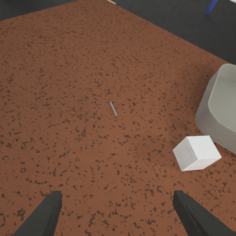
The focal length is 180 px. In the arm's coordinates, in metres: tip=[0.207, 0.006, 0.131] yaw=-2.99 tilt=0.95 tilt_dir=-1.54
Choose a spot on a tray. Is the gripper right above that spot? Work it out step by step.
Tray: pixel (232, 111)
Going straight down, the gripper lands at: (89, 227)
Error right in the picture ≈ 0.309 m
Error up in the picture ≈ 0.225 m
Picture right, in the arm's axes = (cos(yaw), sin(yaw)) = (cos(-2.99), sin(-2.99)) = (-0.989, -0.151)
Picture up, in the arm's axes = (-sin(yaw), cos(yaw)) = (0.151, -0.989)
Move = error right · picture right + error up · picture up = 0.309 · (-0.989, -0.151) + 0.225 · (0.151, -0.989) = (-0.272, -0.269) m
New position = tip + move = (0.207, 0.006) + (-0.272, -0.269) = (-0.065, -0.263) m
Length of the move = √((-0.272)² + (-0.269)²) = 0.383 m
Lined up (within 0.02 m)? 0.383 ≥ 0.02, so no
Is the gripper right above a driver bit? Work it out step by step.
Driver bit: pixel (113, 109)
Going straight down, the gripper lands at: (89, 227)
Error right in the picture ≈ 0.036 m
Error up in the picture ≈ 0.192 m
Picture right, in the arm's axes = (cos(yaw), sin(yaw)) = (cos(-2.99), sin(-2.99)) = (-0.989, -0.151)
Picture up, in the arm's axes = (-sin(yaw), cos(yaw)) = (0.151, -0.989)
Move = error right · picture right + error up · picture up = 0.036 · (-0.989, -0.151) + 0.192 · (0.151, -0.989) = (-0.007, -0.195) m
New position = tip + move = (0.207, 0.006) + (-0.007, -0.195) = (0.200, -0.189) m
Length of the move = √((-0.007)² + (-0.195)²) = 0.195 m
Lined up (within 0.02 m)? 0.195 ≥ 0.02, so no
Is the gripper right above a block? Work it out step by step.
Block: pixel (196, 153)
Going straight down, the gripper lands at: (89, 227)
Error right in the picture ≈ 0.145 m
Error up in the picture ≈ 0.089 m
Picture right, in the arm's axes = (cos(yaw), sin(yaw)) = (cos(-2.99), sin(-2.99)) = (-0.989, -0.151)
Picture up, in the arm's axes = (-sin(yaw), cos(yaw)) = (0.151, -0.989)
Move = error right · picture right + error up · picture up = 0.145 · (-0.989, -0.151) + 0.089 · (0.151, -0.989) = (-0.130, -0.110) m
New position = tip + move = (0.207, 0.006) + (-0.130, -0.110) = (0.077, -0.104) m
Length of the move = √((-0.130)² + (-0.110)²) = 0.170 m
Lined up (within 0.02 m)? 0.170 ≥ 0.02, so no
